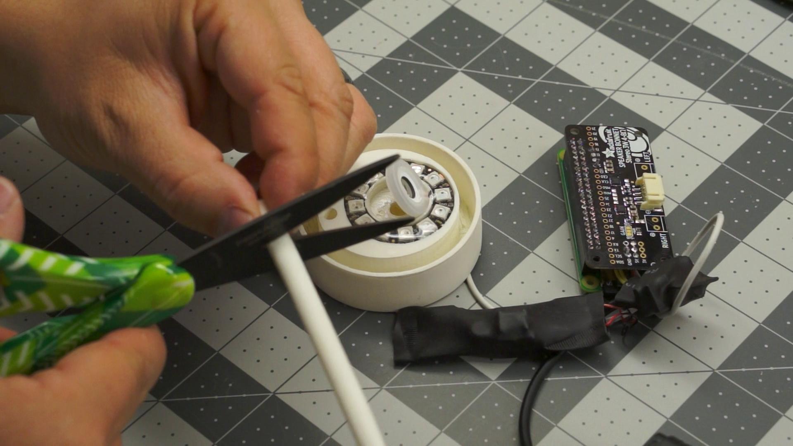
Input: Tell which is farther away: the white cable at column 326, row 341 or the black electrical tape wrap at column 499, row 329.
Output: I'd go with the black electrical tape wrap.
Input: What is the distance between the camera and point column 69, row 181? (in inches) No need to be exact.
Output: I'd estimate 18 in.
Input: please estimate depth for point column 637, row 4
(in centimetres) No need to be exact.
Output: I'd estimate 51 cm.
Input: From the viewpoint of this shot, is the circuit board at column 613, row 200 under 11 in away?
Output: no
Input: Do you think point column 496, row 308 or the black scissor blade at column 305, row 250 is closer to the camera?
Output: The black scissor blade at column 305, row 250 is the nearer one.
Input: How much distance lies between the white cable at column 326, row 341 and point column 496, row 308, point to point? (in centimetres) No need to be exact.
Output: It comes to 11 cm.
